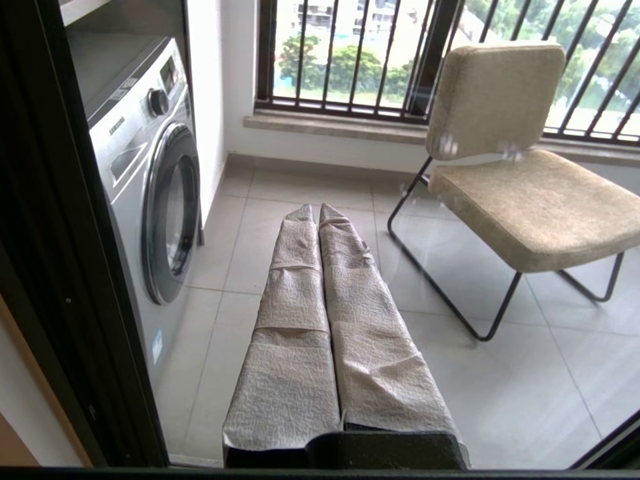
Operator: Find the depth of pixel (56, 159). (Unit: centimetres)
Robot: Pixel (56, 159) sits about 44 centimetres away.
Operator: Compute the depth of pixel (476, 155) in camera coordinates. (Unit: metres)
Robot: 1.70 metres or so.
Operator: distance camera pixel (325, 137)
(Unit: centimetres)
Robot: About 208 centimetres.
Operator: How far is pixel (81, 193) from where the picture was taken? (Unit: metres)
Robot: Pixel (81, 193) sits about 0.47 metres away.
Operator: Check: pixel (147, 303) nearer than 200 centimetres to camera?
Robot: Yes.
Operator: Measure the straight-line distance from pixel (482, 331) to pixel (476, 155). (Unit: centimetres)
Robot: Around 65 centimetres.
